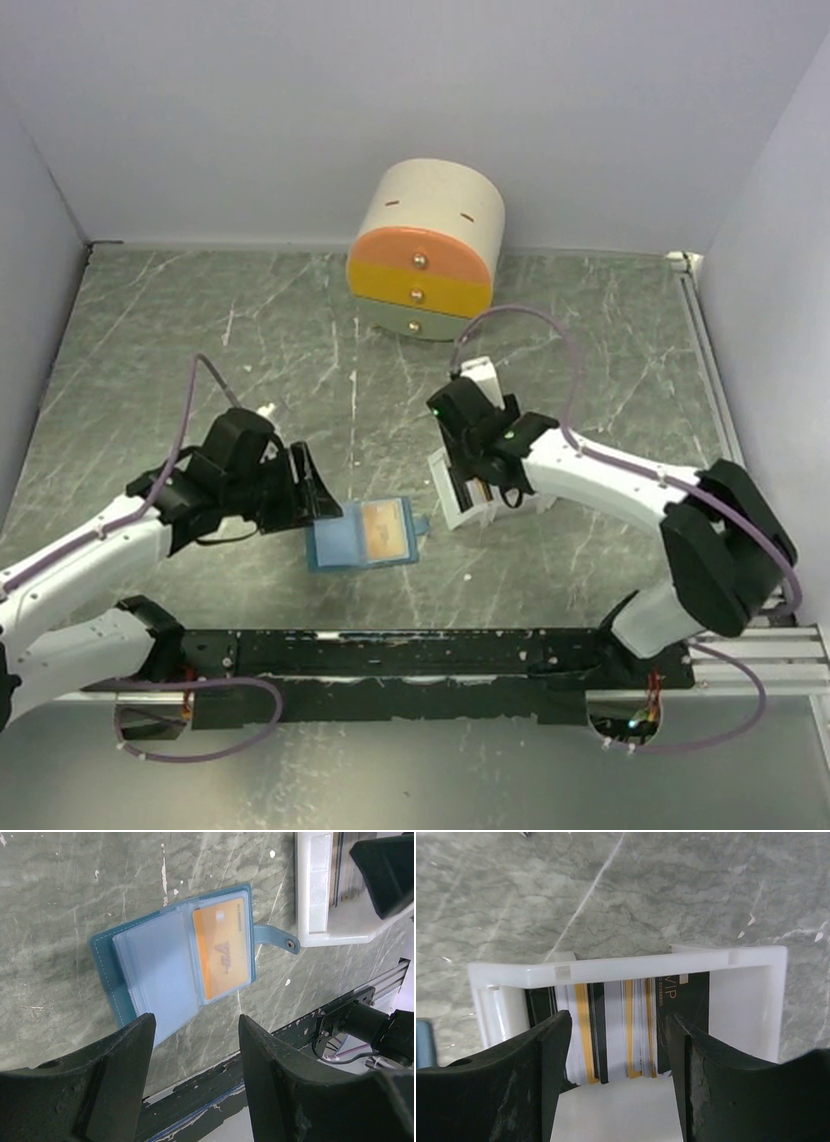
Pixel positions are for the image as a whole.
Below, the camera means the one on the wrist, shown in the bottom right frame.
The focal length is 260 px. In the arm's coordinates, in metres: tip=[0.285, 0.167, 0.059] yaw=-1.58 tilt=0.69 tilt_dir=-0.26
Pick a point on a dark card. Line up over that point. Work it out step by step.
Dark card: pixel (672, 994)
Spot straight below the gripper: (612, 997)
Gap right in the image ≈ 0.046 m
Gap up in the image ≈ 0.000 m
Image right, in the arm's axes = (cos(yaw), sin(yaw)) = (cos(-1.58), sin(-1.58)) = (-0.009, -1.000)
Image up, in the arm's axes = (-sin(yaw), cos(yaw)) = (1.000, -0.009)
Move = gap right × image right + gap up × image up = 0.046 × (-0.009, -1.000) + 0.000 × (1.000, -0.009) = (0.000, -0.046) m
New position = tip + move = (0.285, 0.167) + (0.000, -0.046) = (0.285, 0.121) m
Distance to move = √(0.000² + (-0.046)²) = 0.046 m
Lined up to begin with (within 0.02 m)? 0.046 ≥ 0.02, so no
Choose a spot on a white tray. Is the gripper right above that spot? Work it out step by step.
White tray: pixel (630, 968)
Spot straight below the gripper: (612, 997)
Gap right in the image ≈ 0.000 m
Gap up in the image ≈ 0.030 m
Image right, in the arm's axes = (cos(yaw), sin(yaw)) = (cos(-1.58), sin(-1.58)) = (-0.009, -1.000)
Image up, in the arm's axes = (-sin(yaw), cos(yaw)) = (1.000, -0.009)
Move = gap right × image right + gap up × image up = 0.000 × (-0.009, -1.000) + 0.030 × (1.000, -0.009) = (0.030, 0.000) m
New position = tip + move = (0.285, 0.167) + (0.030, 0.000) = (0.315, 0.167) m
Distance to move = √(0.030² + 0.000²) = 0.030 m
Lined up (within 0.02 m)? 0.030 ≥ 0.02, so no
